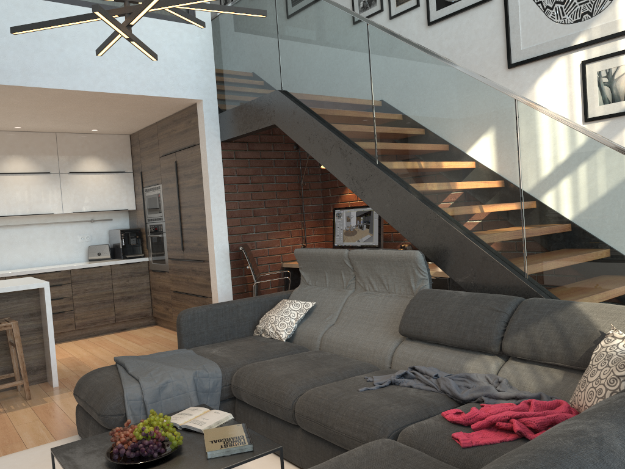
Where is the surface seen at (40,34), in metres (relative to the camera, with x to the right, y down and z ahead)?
(-2.17, -1.60, 4.32)

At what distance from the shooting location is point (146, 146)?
21.1 ft

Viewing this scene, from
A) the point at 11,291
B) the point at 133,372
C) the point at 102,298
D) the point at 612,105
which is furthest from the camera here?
the point at 102,298

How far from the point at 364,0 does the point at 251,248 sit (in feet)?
8.69

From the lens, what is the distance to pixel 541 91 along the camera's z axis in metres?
3.88

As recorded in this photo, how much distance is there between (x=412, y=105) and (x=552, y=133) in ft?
3.08

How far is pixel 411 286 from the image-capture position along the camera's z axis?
3.25 m

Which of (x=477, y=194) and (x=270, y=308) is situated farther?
(x=270, y=308)

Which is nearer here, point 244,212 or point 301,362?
point 301,362

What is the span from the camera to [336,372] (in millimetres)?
2837

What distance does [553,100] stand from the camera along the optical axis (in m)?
3.82

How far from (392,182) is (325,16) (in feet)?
4.59

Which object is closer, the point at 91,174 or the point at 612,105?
the point at 612,105

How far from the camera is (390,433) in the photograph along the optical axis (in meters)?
2.11

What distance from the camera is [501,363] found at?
2.53 m

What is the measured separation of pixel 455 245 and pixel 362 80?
1.33m

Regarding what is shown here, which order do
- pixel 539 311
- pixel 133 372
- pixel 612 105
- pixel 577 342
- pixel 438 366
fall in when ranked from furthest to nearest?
pixel 612 105, pixel 133 372, pixel 438 366, pixel 539 311, pixel 577 342

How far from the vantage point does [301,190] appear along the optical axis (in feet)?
19.2

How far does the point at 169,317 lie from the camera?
6.27 metres

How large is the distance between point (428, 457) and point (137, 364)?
6.17 feet

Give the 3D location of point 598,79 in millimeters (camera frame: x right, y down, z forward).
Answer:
(1877, -1019, 3552)

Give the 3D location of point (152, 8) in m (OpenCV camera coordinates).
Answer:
(-0.63, -0.89, 2.12)

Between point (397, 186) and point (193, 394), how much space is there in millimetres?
1741
